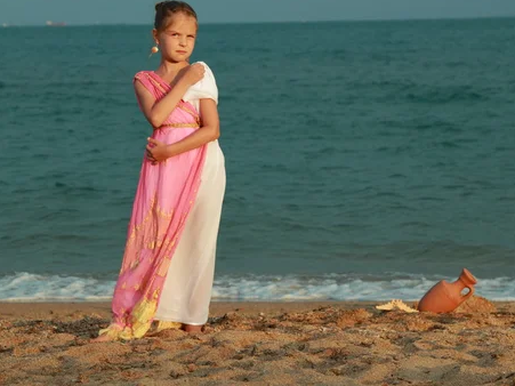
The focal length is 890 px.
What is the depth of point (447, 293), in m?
5.848
